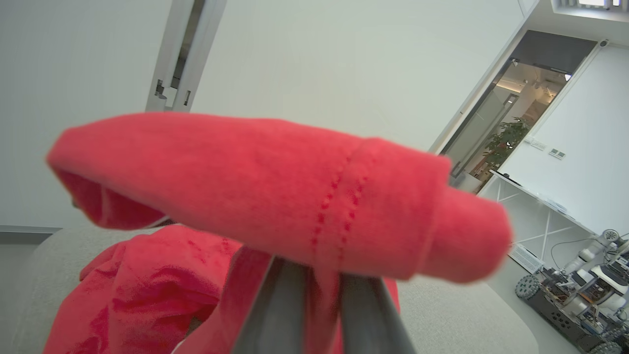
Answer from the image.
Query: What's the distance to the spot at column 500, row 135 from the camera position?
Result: about 370.6cm
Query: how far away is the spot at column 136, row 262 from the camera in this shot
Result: about 20.1cm
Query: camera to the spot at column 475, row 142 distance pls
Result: about 386.1cm
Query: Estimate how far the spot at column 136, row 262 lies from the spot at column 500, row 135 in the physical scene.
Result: about 470.2cm
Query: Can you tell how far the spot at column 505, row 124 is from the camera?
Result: about 365.2cm
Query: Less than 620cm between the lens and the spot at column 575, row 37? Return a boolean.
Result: true
